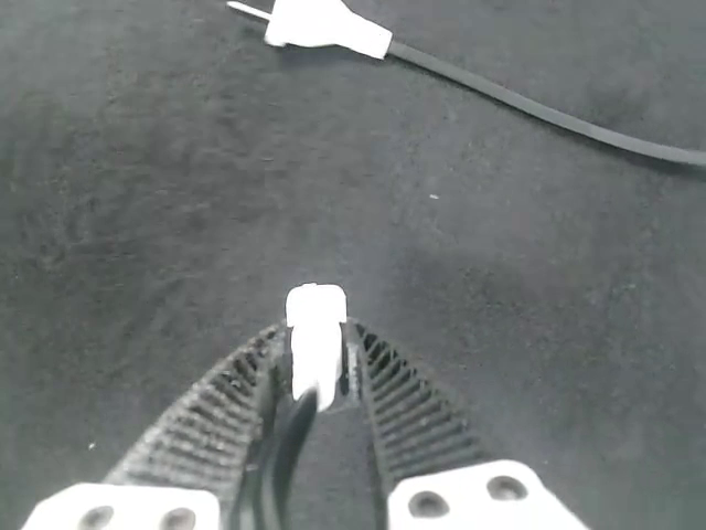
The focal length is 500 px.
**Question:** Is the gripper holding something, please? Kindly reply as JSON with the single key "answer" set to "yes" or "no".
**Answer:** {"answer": "yes"}

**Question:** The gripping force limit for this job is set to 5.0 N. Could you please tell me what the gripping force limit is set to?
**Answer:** The gripping force limit is set to 5.0 N.

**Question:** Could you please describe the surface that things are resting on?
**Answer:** It is a dark grey, slightly mottled flat surface.

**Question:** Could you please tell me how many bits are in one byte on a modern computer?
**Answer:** Eight bits

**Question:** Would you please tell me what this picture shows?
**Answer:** A gripper with ribbed black fingers holds a small white connector over a dark surface, with a white plug on a grey cable lying at the top.

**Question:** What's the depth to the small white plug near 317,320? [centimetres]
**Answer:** 12.0 cm

